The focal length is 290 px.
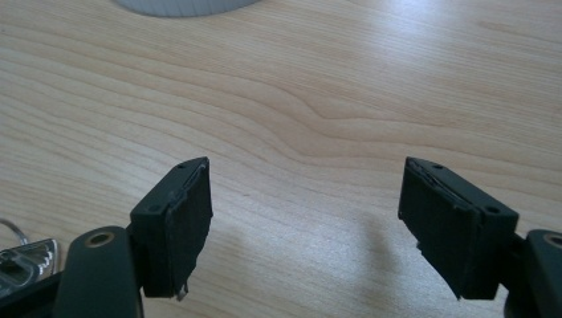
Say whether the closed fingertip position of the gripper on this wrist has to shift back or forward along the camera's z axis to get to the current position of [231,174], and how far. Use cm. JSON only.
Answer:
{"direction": "forward", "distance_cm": 2.2}

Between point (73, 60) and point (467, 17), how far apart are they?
0.255m

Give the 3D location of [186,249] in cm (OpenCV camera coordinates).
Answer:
(-2.5, 2.4, 7.5)

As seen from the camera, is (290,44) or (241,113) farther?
(290,44)

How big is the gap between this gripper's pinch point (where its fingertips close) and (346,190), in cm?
2.7

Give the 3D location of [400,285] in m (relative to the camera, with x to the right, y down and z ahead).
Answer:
(0.046, 0.048, 0.109)

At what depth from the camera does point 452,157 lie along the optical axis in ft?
0.444

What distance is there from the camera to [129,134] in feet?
0.489

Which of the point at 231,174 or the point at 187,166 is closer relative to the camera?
the point at 187,166

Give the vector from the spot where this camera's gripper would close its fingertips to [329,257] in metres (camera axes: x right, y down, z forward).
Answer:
(0.011, 0.031, 0.002)

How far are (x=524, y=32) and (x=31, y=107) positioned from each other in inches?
11.67

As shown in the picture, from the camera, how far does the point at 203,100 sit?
0.159 meters

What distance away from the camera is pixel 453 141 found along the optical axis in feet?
0.458

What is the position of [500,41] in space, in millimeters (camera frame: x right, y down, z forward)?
(134, -72, 173)

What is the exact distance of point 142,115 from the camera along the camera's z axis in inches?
6.10

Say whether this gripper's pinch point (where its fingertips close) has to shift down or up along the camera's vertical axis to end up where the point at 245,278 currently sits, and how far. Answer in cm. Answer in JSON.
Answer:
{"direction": "down", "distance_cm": 3.8}

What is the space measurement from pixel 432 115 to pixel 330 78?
5.7 centimetres

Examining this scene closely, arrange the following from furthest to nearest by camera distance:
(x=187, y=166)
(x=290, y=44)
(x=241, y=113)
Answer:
(x=290, y=44) > (x=241, y=113) > (x=187, y=166)

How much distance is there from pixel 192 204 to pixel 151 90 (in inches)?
4.35

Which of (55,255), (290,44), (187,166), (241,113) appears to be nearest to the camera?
(187,166)

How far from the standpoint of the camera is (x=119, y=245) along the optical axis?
0.061m

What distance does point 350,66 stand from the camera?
16.7 centimetres

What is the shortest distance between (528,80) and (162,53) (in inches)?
8.40

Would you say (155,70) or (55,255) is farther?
(155,70)

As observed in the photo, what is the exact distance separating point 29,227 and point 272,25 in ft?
0.560

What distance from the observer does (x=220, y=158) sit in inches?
5.49

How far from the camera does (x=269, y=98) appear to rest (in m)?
0.157
